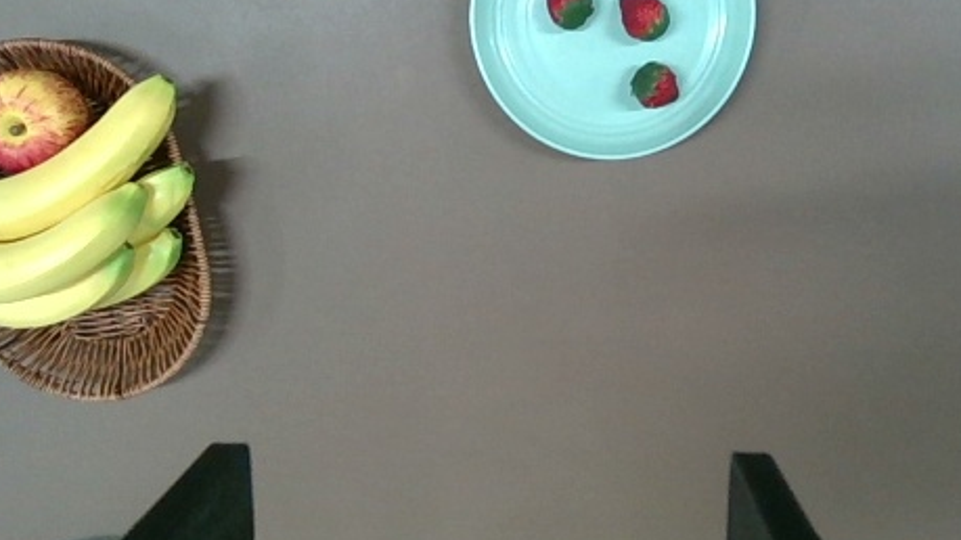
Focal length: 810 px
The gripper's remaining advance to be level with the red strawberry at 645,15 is 41 cm.
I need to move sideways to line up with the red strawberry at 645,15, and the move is 8 cm right.
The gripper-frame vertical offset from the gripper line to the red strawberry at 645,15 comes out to 15 cm up.
